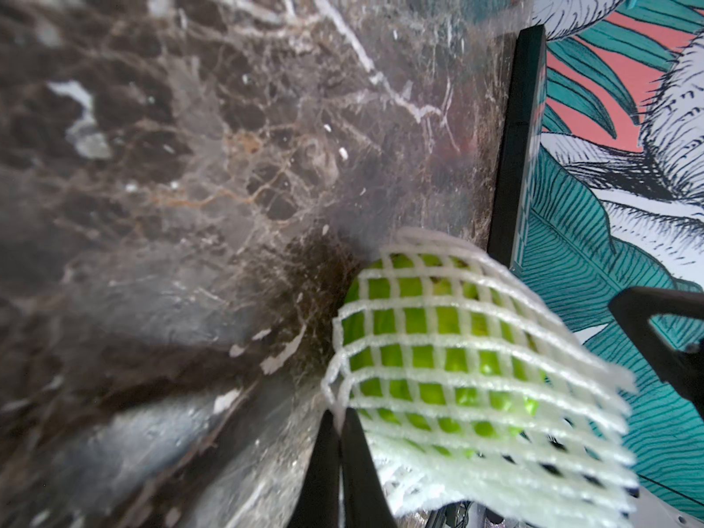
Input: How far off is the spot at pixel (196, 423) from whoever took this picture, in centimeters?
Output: Around 7.7 cm.
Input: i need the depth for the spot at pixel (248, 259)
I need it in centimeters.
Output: Its depth is about 8.4 cm.
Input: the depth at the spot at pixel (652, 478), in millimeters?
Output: 589 mm from the camera.
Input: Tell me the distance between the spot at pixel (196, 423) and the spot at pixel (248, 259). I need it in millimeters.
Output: Just about 43 mm.
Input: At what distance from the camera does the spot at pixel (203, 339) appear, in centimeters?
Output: 7.6 cm or so.
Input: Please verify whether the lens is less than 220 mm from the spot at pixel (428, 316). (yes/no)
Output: yes
